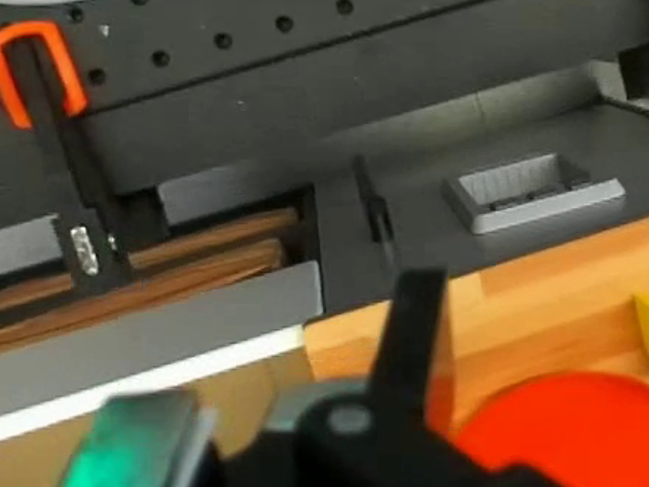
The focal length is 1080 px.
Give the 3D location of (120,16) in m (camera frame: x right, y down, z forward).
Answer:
(-0.080, -0.092, 0.462)

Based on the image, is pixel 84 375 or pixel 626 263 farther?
pixel 84 375

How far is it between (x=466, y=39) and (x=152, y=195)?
6.63 inches

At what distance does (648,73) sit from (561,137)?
0.509 meters

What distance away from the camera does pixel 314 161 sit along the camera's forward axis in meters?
1.207

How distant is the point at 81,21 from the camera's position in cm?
46.2

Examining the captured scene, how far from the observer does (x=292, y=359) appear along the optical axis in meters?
0.689

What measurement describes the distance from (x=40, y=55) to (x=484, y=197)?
472 millimetres

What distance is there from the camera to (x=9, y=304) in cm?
111.8

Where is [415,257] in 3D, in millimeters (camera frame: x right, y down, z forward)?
(62, 10, 742)

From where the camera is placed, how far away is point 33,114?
0.448 meters

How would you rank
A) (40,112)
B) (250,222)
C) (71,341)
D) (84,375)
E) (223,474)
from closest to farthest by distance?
(223,474)
(40,112)
(84,375)
(71,341)
(250,222)

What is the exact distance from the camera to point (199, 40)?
18.24 inches

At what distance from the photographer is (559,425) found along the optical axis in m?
0.640

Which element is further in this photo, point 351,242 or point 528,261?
point 351,242

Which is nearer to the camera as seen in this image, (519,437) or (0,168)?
(0,168)

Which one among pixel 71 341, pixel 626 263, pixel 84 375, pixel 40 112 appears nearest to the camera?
pixel 40 112

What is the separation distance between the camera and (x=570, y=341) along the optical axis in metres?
0.632

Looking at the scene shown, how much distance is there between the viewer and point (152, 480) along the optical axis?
4.29 inches

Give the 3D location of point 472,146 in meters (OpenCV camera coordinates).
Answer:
(0.155, -0.102, 1.133)

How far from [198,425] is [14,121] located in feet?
1.209

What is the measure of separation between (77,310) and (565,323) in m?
0.487

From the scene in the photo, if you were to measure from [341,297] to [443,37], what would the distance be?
268 millimetres
